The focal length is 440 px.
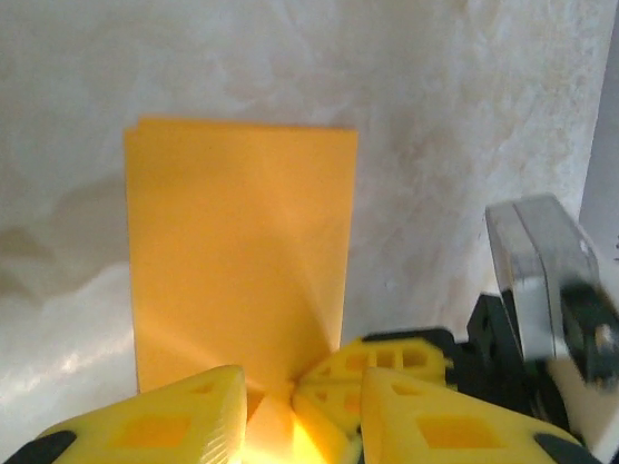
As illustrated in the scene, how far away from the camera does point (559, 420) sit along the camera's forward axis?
15.4 cm

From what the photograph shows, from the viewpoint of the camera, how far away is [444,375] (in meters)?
0.170

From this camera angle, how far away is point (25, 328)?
4.11 inches

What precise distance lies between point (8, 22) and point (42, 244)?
0.162ft

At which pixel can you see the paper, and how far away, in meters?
[241, 247], 0.151 meters

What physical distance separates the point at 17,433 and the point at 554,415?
0.167 metres

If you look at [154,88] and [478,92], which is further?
[478,92]

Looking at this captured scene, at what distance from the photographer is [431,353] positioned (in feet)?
0.590

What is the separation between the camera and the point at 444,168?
9.98 inches

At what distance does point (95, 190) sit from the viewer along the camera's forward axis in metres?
0.110

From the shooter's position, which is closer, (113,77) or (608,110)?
(113,77)

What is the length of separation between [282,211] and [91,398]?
85 mm

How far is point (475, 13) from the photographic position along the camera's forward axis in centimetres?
24.5

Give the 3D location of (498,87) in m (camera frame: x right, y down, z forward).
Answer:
(0.124, -0.095, 0.289)

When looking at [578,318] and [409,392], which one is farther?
[578,318]

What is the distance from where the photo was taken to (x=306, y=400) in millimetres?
176

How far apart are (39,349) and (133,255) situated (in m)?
0.033

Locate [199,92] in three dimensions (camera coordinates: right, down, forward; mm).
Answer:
(-32, -41, 127)
